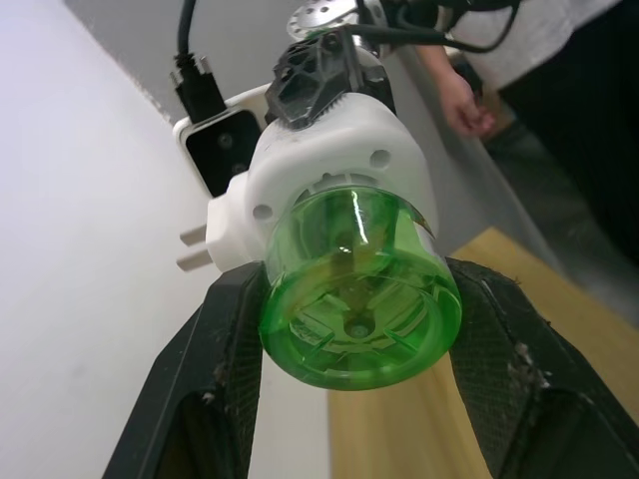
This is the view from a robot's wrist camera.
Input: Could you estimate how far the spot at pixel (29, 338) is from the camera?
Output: Roughly 8.7in from the viewpoint.
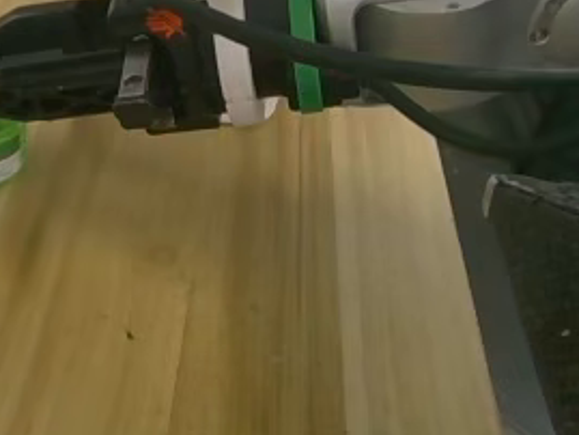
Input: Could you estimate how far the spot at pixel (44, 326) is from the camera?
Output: Roughly 11.8in from the viewpoint.
